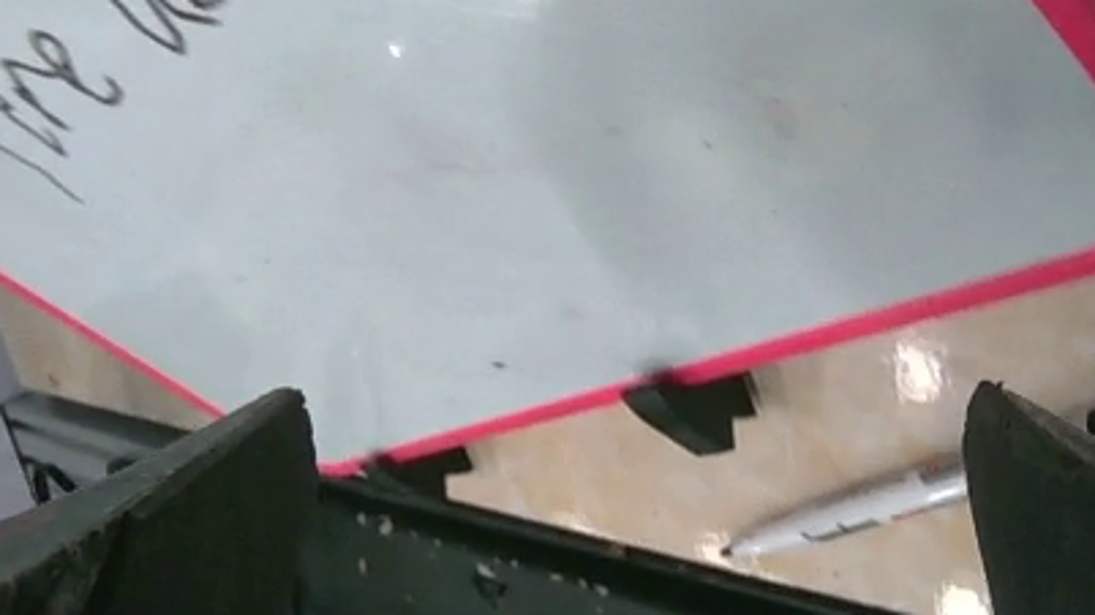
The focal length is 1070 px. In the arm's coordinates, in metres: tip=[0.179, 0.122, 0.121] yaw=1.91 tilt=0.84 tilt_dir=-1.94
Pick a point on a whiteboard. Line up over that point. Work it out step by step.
Whiteboard: at (445, 14)
Spot straight below the gripper: (903, 264)
Error right in the picture ~ -0.069 m
Error up in the picture ~ 0.045 m
Picture right, in the arm's axes = (cos(yaw), sin(yaw)) = (cos(1.91), sin(1.91)) = (-0.333, 0.943)
Picture up, in the arm's axes = (-sin(yaw), cos(yaw)) = (-0.943, -0.333)
Move = error right * picture right + error up * picture up = -0.069 * (-0.333, 0.943) + 0.045 * (-0.943, -0.333) = (-0.019, -0.080) m
Target = tip + move = (0.179, 0.122) + (-0.019, -0.080) = (0.160, 0.042) m
Length of the move = sqrt((-0.019)**2 + (-0.080)**2) = 0.082 m
Lined up before the move (within 0.02 m)? 0.082 >= 0.02, so no
